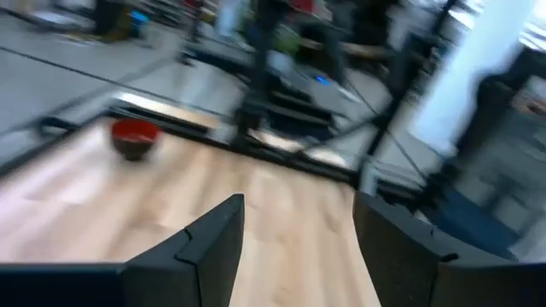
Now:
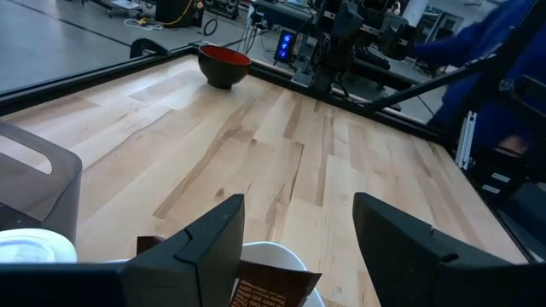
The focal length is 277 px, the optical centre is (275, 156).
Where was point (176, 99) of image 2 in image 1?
[79, 187]
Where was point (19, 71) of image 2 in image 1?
out of view
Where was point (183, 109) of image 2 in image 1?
[85, 201]
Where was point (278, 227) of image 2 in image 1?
out of view
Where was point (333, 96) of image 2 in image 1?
[251, 150]
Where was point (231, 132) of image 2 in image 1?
[136, 221]
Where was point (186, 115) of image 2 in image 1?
[87, 209]
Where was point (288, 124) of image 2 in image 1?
[199, 196]
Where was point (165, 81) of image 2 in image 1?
[71, 164]
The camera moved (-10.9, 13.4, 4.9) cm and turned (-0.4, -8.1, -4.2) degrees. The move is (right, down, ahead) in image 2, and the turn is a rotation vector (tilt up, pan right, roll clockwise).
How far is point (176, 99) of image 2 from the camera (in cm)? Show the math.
Same point in image 1: (79, 187)
Lens distortion: small
With the camera's turn undone = (79, 187) rotated by (0.4, 8.1, 4.2) degrees = (131, 171)
Disparity in y = 171 − 99 = 72 px
Pixels from centre = 171 − 156 = 15 px
Depth = (focal length × move down − pixels from centre × move ahead) / disparity = (277 × 13.4 − 15 × 4.9) / 72 = (3711.8 − 73.5) / 72 = 3638.3 / 72 = 50.5 cm
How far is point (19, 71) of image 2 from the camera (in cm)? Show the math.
Same point in image 1: out of view, so can't triangulate
Estimated depth ≈ 216.1 cm
